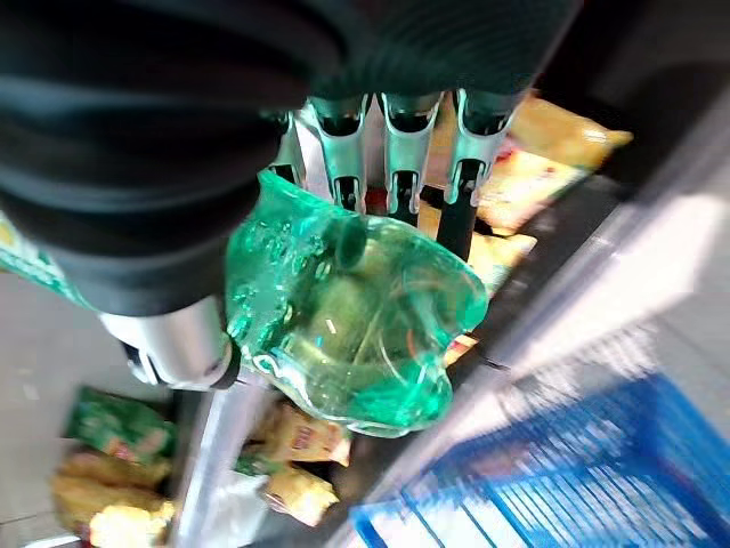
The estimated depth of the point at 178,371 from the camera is 0.083 meters.
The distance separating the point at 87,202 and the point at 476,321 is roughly 0.094 meters.
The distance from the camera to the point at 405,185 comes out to 0.167 meters.
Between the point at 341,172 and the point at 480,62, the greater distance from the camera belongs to the point at 341,172.
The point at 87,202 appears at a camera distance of 0.047 meters.
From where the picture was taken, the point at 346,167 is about 0.156 meters away.
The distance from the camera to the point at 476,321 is 0.105 meters.
